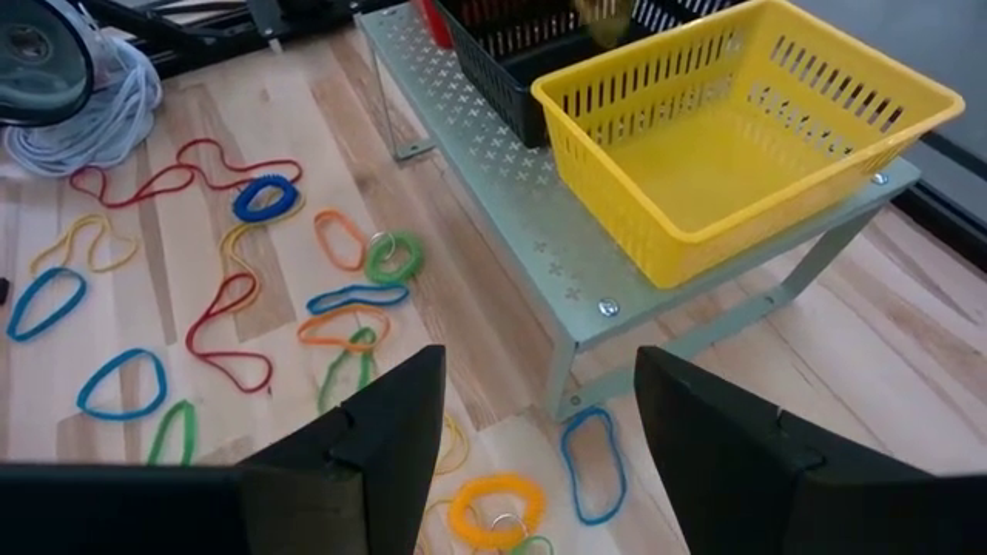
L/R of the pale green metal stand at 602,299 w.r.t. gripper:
Right
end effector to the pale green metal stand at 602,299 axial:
11.8 centimetres
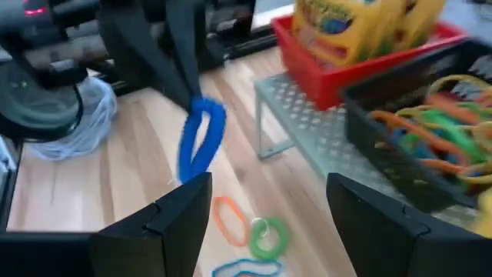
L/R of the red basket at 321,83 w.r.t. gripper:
Right
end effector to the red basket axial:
12.5 centimetres
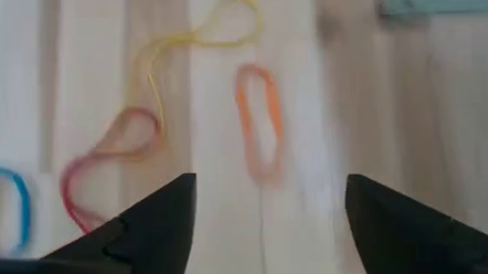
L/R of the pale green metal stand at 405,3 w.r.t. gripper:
Right
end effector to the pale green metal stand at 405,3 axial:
17.1 centimetres
